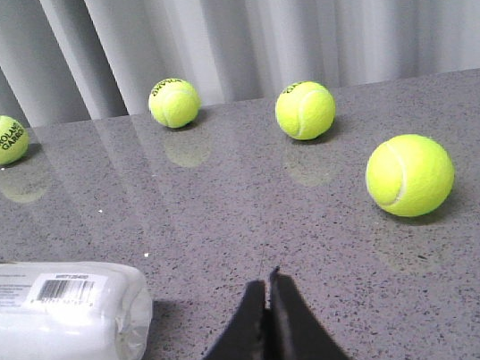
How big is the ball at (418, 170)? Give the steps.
Actual size ≈ 6.6 cm
Endpoints: (371, 194), (448, 156)
Size in pixels = sqrt((448 - 371)^2 + (194 - 156)^2) = 86 px
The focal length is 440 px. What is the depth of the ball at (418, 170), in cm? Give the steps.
Distance = focal length * actual size / size in pixels = 440 * 6.6 / 86 = 33.8 cm
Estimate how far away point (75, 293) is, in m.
0.26
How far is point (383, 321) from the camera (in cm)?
28.7
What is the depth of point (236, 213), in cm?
41.9
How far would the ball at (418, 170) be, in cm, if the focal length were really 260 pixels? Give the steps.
Distance = focal length * actual size / size in pixels = 260 * 6.6 / 86 = 20.0 cm
